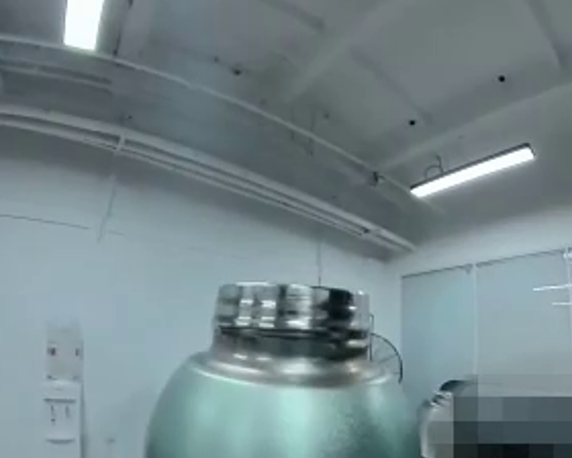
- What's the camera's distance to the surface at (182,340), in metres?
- 2.512 metres
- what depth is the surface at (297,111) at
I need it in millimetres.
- 3480 millimetres
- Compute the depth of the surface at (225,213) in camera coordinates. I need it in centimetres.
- 316.9 centimetres
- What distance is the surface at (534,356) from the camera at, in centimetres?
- 256.0 centimetres
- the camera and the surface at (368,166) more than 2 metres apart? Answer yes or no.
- yes
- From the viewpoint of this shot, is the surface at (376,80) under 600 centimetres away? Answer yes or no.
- yes
